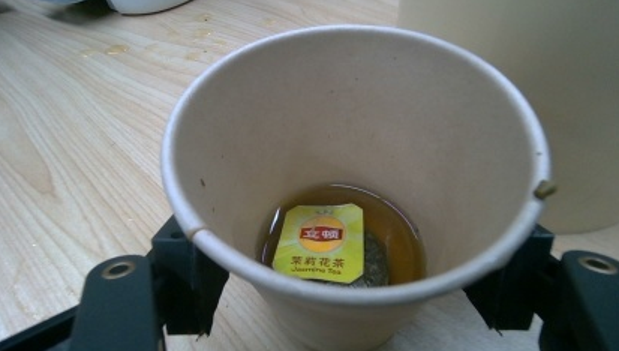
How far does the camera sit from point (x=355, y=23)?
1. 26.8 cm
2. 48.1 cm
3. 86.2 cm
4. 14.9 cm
1
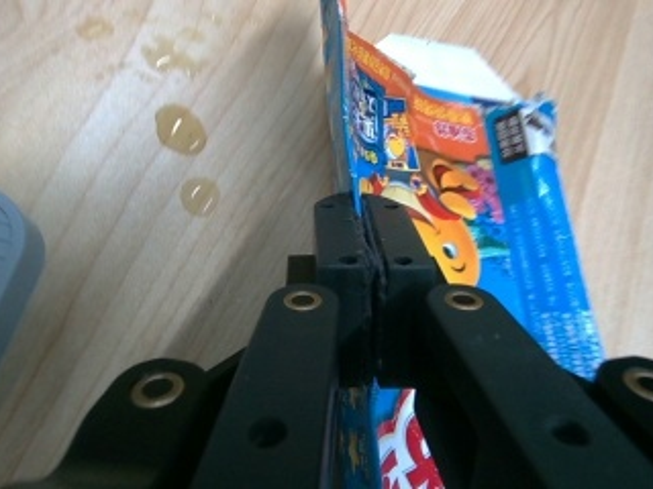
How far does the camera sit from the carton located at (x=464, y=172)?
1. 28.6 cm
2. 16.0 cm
2
